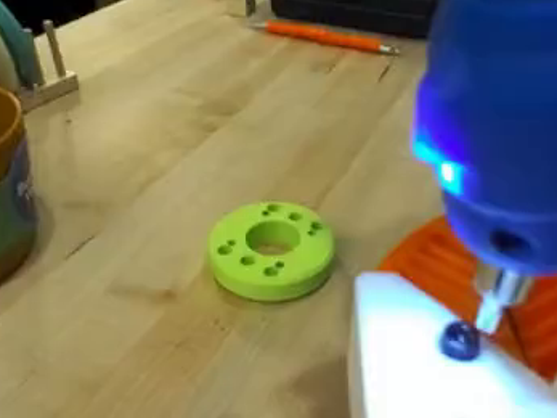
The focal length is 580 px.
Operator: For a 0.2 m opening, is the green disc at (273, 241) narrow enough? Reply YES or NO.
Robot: YES
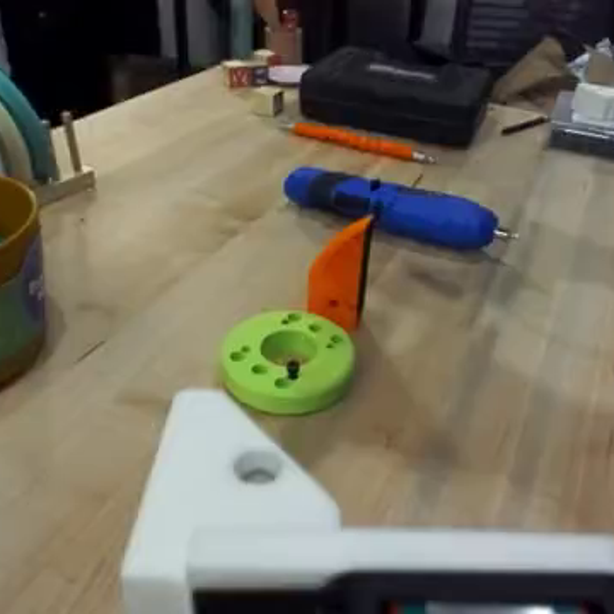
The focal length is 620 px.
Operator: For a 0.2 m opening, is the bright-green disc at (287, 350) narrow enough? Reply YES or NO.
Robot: YES
